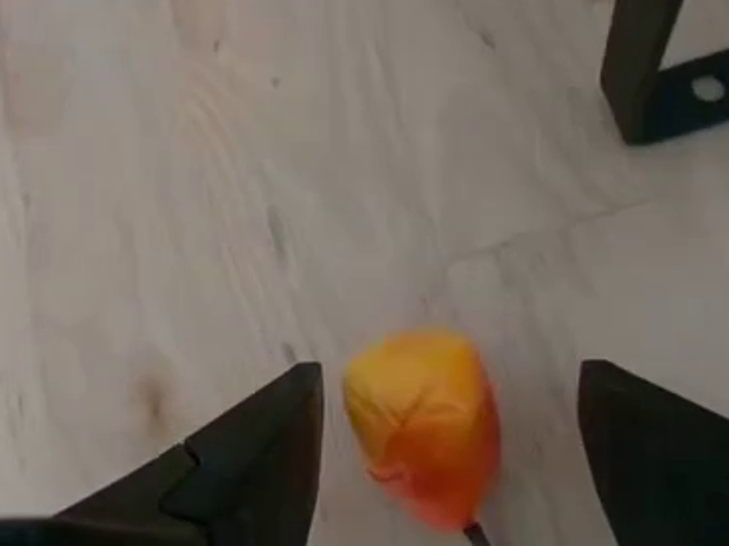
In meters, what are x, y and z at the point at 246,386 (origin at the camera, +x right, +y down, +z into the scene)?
(-0.024, 0.023, 0.135)

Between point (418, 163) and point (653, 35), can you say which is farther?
point (418, 163)

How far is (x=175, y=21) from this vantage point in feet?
0.53

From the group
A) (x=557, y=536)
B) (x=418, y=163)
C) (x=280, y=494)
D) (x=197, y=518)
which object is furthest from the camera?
(x=418, y=163)

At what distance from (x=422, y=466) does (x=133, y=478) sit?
4.8 cm

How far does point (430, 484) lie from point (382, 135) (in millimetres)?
76

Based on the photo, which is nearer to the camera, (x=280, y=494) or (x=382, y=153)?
(x=280, y=494)

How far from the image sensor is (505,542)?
117mm

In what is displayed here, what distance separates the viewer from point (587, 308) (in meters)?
0.12

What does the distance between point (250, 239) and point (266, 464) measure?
77mm

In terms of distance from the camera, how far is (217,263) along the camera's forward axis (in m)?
0.14

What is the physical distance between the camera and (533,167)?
133mm

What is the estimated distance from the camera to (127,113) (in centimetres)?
15.8

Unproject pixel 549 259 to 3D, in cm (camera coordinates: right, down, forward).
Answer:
(3.7, -0.3, 12.8)

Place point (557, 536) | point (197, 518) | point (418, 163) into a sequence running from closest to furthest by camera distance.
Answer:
point (197, 518) → point (557, 536) → point (418, 163)

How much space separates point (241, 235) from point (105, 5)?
0.253 feet

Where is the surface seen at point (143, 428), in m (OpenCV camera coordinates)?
(-0.046, 0.033, 0.137)

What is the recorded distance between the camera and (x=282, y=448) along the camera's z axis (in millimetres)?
78

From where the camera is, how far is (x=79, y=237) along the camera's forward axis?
0.15 metres

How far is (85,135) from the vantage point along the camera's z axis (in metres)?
0.16

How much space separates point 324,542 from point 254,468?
63 millimetres

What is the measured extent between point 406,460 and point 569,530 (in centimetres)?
3.8
